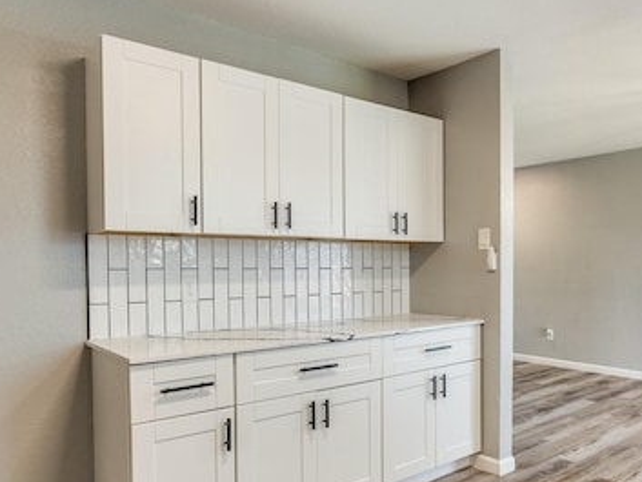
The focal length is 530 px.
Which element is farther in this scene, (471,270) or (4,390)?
(471,270)

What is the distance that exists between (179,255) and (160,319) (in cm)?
33

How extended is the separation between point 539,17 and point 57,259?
102 inches

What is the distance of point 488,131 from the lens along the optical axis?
3.18 meters

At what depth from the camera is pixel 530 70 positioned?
11.1ft

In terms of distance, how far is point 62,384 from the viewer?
8.30 ft

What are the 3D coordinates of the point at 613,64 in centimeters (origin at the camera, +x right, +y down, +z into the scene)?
(187, -112, 320)

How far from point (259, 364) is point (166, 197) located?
0.85 m

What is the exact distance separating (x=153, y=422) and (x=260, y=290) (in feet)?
3.48

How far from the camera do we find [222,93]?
266cm

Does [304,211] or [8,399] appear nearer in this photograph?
[8,399]

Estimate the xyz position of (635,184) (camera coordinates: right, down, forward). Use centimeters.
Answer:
(338, -61, 528)

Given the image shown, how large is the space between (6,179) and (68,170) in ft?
0.76

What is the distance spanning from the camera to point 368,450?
8.73 feet

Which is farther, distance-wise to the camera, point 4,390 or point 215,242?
point 215,242

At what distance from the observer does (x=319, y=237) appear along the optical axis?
2.97 metres

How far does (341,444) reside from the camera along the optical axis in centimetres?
257

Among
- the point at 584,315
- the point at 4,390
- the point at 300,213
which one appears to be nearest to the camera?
the point at 4,390

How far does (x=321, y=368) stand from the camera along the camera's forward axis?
8.28ft

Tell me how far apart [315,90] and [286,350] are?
1.40 meters

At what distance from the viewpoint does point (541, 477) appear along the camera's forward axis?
2924 millimetres

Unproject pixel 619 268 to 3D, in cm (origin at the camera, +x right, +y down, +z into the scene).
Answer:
(330, 30, 540)

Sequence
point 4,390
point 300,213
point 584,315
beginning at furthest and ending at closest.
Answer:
point 584,315 → point 300,213 → point 4,390
